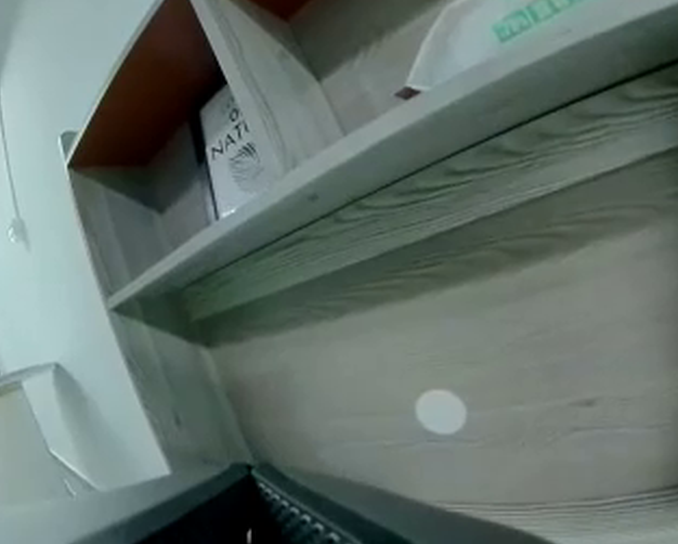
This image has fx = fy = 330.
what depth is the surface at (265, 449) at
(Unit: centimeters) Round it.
Around 43 cm

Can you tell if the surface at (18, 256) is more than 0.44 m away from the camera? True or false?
True

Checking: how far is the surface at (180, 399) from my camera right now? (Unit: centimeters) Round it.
Around 39 cm

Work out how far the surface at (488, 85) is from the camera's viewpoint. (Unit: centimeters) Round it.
Around 14 cm

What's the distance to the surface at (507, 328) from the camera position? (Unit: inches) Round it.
Around 11 in

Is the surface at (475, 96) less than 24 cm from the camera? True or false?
True

